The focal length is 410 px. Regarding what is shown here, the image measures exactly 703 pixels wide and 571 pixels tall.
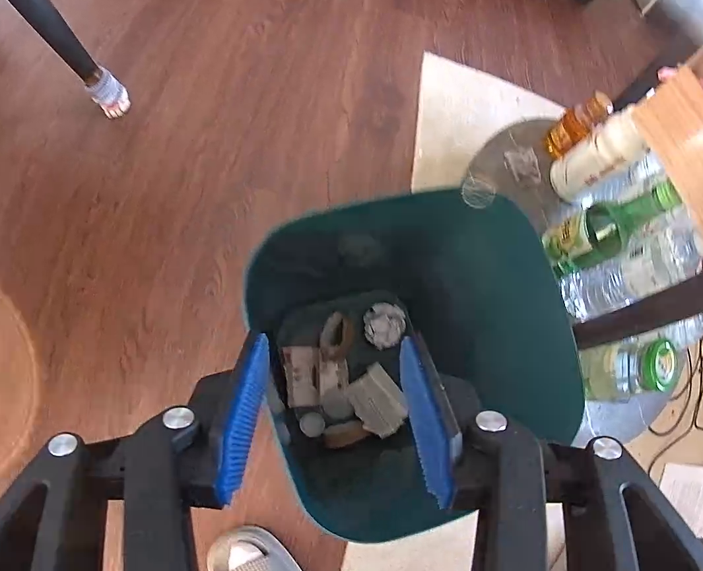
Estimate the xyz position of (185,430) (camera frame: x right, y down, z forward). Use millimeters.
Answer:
(-33, 30, 74)

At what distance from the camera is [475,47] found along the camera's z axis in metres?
0.719

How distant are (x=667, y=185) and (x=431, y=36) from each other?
61.2cm

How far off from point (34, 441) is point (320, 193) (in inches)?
22.17

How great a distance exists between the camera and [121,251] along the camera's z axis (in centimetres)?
49.7

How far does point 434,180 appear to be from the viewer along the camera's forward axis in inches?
24.31

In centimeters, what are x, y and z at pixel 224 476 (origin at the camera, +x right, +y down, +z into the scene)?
(-2.4, 3.8, 7.0)

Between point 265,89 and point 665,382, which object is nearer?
point 665,382

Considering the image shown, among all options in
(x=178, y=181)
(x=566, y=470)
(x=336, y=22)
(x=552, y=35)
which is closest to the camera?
(x=566, y=470)

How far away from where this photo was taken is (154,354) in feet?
1.576

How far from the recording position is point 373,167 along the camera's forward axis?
23.69 inches

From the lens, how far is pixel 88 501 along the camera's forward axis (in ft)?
0.188

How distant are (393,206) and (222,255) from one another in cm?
31.5

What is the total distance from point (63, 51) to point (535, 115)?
0.828m

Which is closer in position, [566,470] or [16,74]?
[566,470]

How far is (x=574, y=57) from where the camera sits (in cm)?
80.1

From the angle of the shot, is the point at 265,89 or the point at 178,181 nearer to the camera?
the point at 178,181

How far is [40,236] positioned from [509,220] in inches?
24.06

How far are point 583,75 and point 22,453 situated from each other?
1354mm

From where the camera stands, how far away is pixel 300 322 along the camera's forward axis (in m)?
0.516

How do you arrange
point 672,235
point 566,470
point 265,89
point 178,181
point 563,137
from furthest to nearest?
1. point 265,89
2. point 178,181
3. point 563,137
4. point 672,235
5. point 566,470

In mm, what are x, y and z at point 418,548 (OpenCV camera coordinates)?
(98, 376, 483)

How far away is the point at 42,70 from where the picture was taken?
1.708ft
